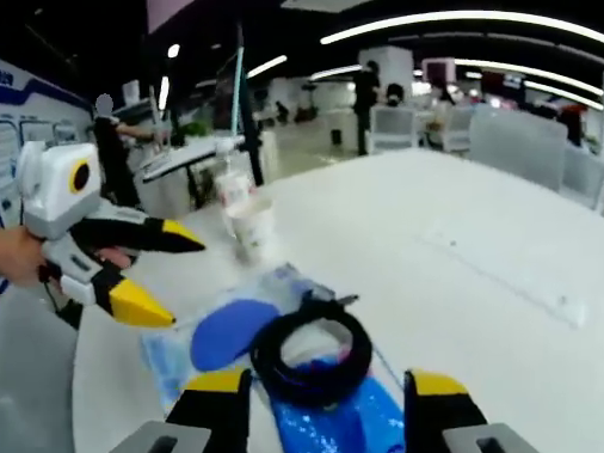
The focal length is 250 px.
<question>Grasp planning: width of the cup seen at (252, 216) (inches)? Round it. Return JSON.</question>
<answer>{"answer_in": 2}</answer>
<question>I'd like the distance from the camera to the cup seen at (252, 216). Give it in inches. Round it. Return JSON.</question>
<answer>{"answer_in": 12}</answer>
